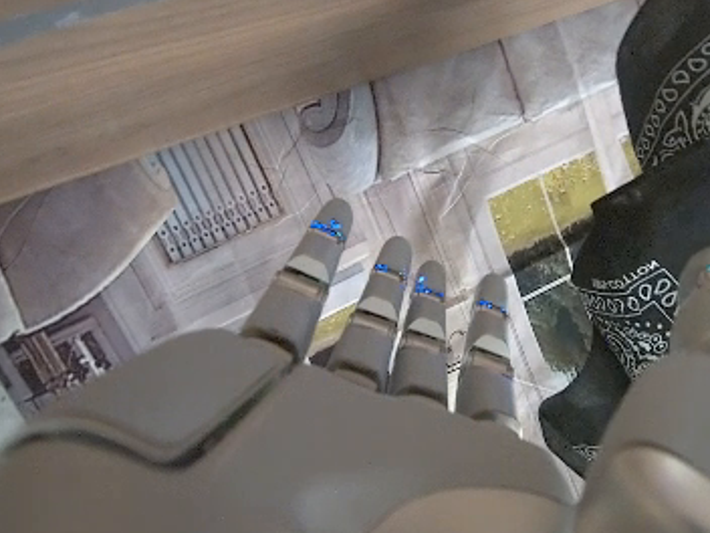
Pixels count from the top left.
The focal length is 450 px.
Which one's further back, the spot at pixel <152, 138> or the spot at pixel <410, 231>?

the spot at pixel <410, 231>

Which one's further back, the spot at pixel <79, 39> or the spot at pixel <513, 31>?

the spot at pixel <513, 31>

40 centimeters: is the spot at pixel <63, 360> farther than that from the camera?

yes

